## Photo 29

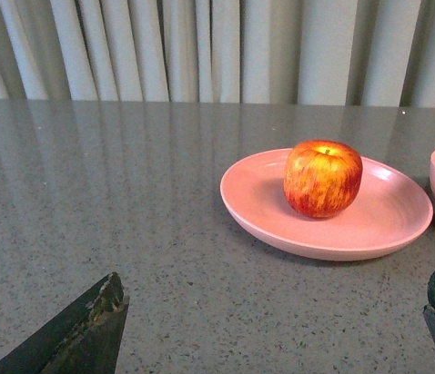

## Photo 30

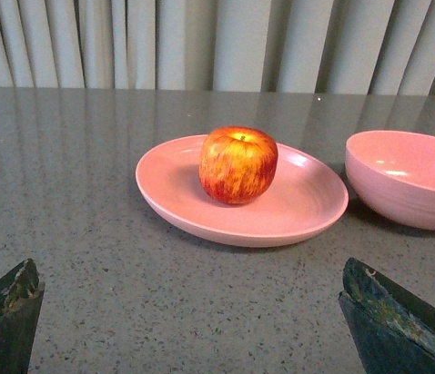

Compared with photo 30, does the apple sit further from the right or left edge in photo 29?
left

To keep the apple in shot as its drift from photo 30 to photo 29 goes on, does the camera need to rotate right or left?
right

